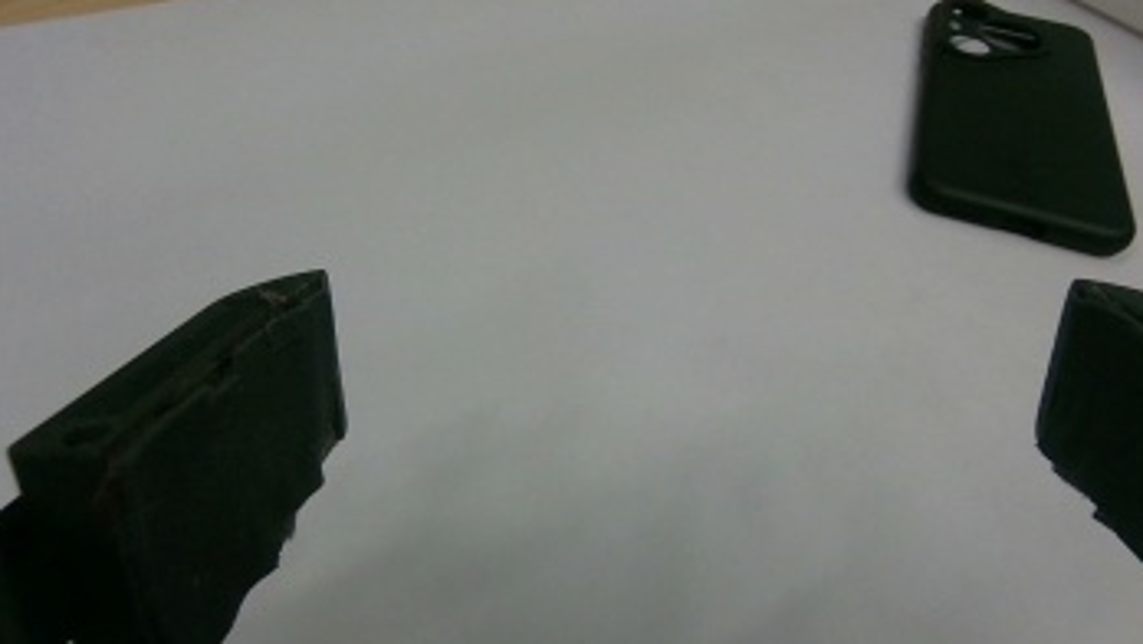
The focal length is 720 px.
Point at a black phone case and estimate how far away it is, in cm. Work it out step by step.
Location: (1016, 169)
Endpoints: (920, 97), (1114, 148)
Size in the image = √((1114 - 920)² + (148 - 97)²) = 201 px
Real size ≈ 7.6 cm
Depth = focal length · real size / size in the image = 720 · 7.6 / 201 = 27.2 cm
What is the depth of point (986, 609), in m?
0.16
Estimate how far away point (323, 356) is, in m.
0.08
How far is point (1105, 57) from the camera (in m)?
0.35
